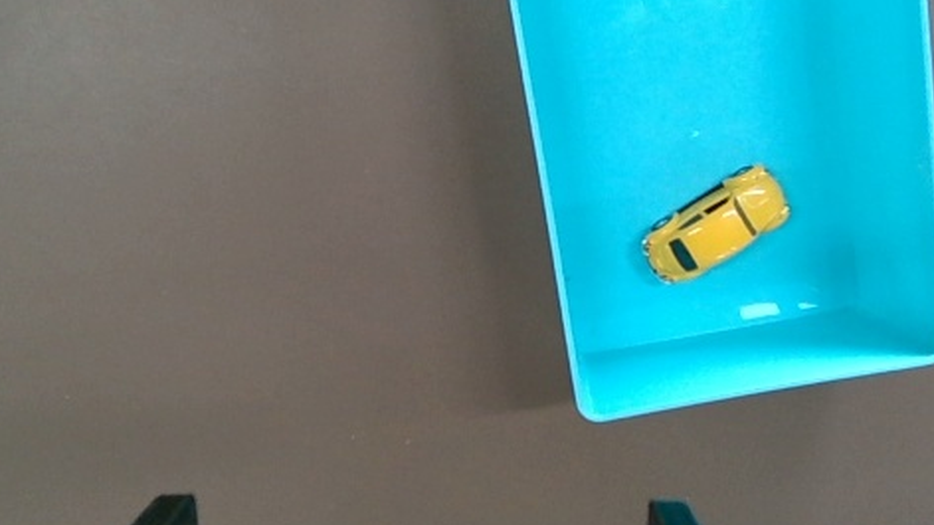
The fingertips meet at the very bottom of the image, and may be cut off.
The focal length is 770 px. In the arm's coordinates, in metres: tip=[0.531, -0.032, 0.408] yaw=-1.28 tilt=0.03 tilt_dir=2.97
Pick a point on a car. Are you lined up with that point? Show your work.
Car: at (713, 222)
Where the gripper would land: (467, 239)
Gap right in the picture ~ 0.172 m
Gap up in the picture ~ 0.015 m
Picture right, in the arm's axes = (cos(yaw), sin(yaw)) = (cos(-1.28), sin(-1.28)) = (0.287, -0.958)
Picture up, in the arm's axes = (-sin(yaw), cos(yaw)) = (0.958, 0.287)
Move = gap right * picture right + gap up * picture up = 0.172 * (0.287, -0.958) + 0.015 * (0.958, 0.287) = (0.064, -0.160) m
Target = tip + move = (0.531, -0.032) + (0.064, -0.160) = (0.595, -0.192) m
Distance to move = sqrt(0.064**2 + (-0.160)**2) = 0.172 m
Lined up (within 0.02 m)? 0.172 >= 0.02, so no
